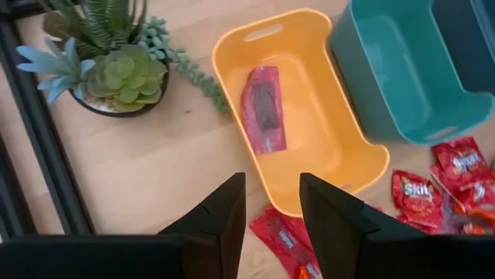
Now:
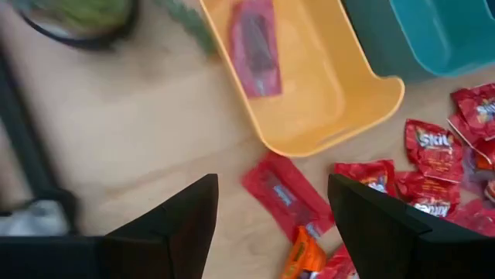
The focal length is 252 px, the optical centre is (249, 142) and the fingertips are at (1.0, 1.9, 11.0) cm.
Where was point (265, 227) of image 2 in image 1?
[270, 267]
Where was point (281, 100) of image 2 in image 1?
[285, 155]
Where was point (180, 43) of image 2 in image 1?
[199, 105]
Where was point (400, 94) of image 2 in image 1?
[386, 162]
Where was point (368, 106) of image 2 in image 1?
[360, 166]
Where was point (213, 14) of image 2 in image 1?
[225, 80]
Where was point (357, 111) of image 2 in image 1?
[351, 169]
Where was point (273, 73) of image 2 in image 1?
[278, 131]
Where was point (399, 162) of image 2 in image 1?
[387, 207]
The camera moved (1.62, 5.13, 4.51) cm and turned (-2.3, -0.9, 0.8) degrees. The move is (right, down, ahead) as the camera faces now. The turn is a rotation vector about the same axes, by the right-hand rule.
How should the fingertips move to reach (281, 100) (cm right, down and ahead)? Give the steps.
Match in image 1: (285, 155)
Lens distortion: small
Without the rotation = (285, 155) rotated by (2.3, 0.9, -0.8) degrees = (289, 144)
Parallax in y = 144 - 100 = 44 px
Pixels from centre = 144 - 142 = 2 px
Depth = (focal length * move down - pixels from centre * move ahead) / parallax = (252 * 5.13 - 2 * 4.51) / 44 = (1292.76 - 9.02) / 44 = 1283.74 / 44 = 29.2 cm
Right of the camera = (x - centre x) * depth / focal length = (281 - 249) * 29.2 / 252 = 3.7 cm
Down from the camera = (y - centre y) * depth / focal length = (100 - 142) * 29.2 / 252 = -4.9 cm
Offset = (right, down, depth) - fingertips = (3.7, -4.9, 29.2) - (1.0, 1.9, 11.0) = (2.7, -6.8, 18.2) cm
Between the fingers? no
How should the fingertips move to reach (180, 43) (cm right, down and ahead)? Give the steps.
Match in image 1: (199, 105)
Lens distortion: small
Without the rotation = (199, 105) rotated by (2.3, 0.9, -0.8) degrees = (202, 95)
Parallax in y = 95 - 43 = 52 px
Pixels from centre = 95 - 142 = -47 px
Depth = (focal length * move down - pixels from centre * move ahead) / parallax = (252 * 5.13 - (-47) * 4.51) / 52 = (1292.76 - (-211.97)) / 52 = 1504.73 / 52 = 28.9 cm
Right of the camera = (x - centre x) * depth / focal length = (180 - 249) * 28.9 / 252 = -7.9 cm
Down from the camera = (y - centre y) * depth / focal length = (43 - 142) * 28.9 / 252 = -11.4 cm
Offset = (right, down, depth) - fingertips = (-7.9, -11.4, 28.9) - (1.0, 1.9, 11.0) = (-8.9, -13.3, 17.9) cm
Between the fingers? no
